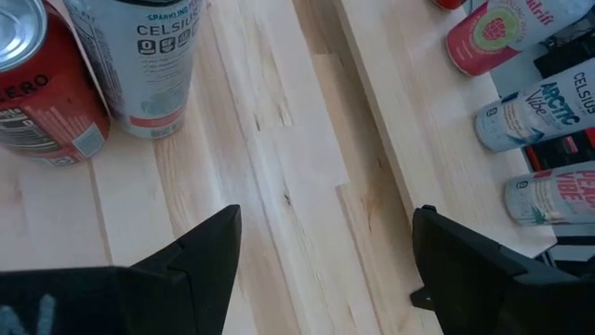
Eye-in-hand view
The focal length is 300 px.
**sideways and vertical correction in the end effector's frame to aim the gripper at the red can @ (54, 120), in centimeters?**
Left: 14.1 cm, then up: 2.6 cm

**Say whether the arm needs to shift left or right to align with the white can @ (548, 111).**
Right

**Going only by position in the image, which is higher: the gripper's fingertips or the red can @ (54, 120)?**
The red can @ (54, 120)

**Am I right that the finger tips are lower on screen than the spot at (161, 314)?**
No

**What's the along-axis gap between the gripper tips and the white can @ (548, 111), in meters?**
0.176 m

